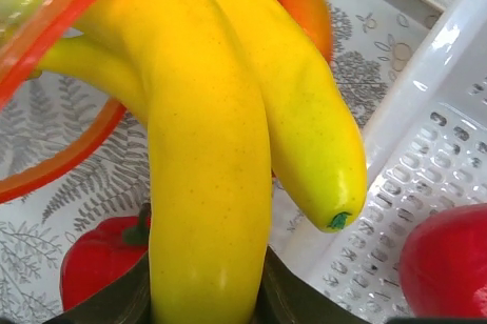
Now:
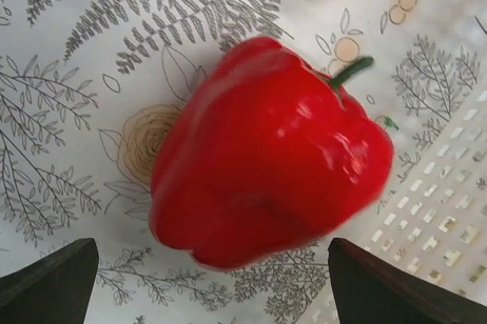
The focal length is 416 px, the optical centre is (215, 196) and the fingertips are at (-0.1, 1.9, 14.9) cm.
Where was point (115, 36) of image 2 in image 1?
[73, 207]
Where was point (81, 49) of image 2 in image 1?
[52, 216]
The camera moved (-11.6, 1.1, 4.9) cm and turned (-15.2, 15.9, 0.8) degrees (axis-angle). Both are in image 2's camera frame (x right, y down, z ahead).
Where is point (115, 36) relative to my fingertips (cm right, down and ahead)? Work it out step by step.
In image 1: (73, 207)
Lens distortion: small
Without the rotation = (73, 207) rotated by (15.2, -15.9, -0.8) degrees = (-82, 90)
Disparity in x = -82 - 115 = -197 px
Pixels from centre = -82 - 215 = -297 px
Depth = (focal length * move right - pixels from centre * move ahead) / disparity = (416 * (-11.6) - (-297) * 4.9) / (-197) = (-4825.6 - (-1455.3)) / (-197) = -3370.3 / (-197) = 17.1 cm
Right of the camera = (x - centre x) * depth / focal length = (115 - 215) * 17.1 / 416 = -4.1 cm
Down from the camera = (y - centre y) * depth / focal length = (36 - 196) * 17.1 / 416 = -6.6 cm
Offset = (right, down, depth) - fingertips = (-4.1, -6.6, 17.1) - (-0.1, 1.9, 14.9) = (-4.0, -8.5, 2.2) cm
Between the fingers? no
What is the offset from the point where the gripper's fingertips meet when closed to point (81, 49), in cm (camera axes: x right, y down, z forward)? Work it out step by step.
In image 1: (52, 216)
Lens distortion: small
Without the rotation = (52, 216) rotated by (15.2, -15.9, -0.8) degrees = (-109, 101)
Disparity in x = -109 - 81 = -190 px
Pixels from centre = -109 - 215 = -324 px
Depth = (focal length * move right - pixels from centre * move ahead) / disparity = (416 * (-11.6) - (-324) * 4.9) / (-190) = (-4825.6 - (-1587.6)) / (-190) = -3238 / (-190) = 17.0 cm
Right of the camera = (x - centre x) * depth / focal length = (81 - 215) * 17.0 / 416 = -5.5 cm
Down from the camera = (y - centre y) * depth / focal length = (49 - 196) * 17.0 / 416 = -6.0 cm
Offset = (right, down, depth) - fingertips = (-5.5, -6.0, 17.0) - (-0.1, 1.9, 14.9) = (-5.4, -7.9, 2.1) cm
Between the fingers? no
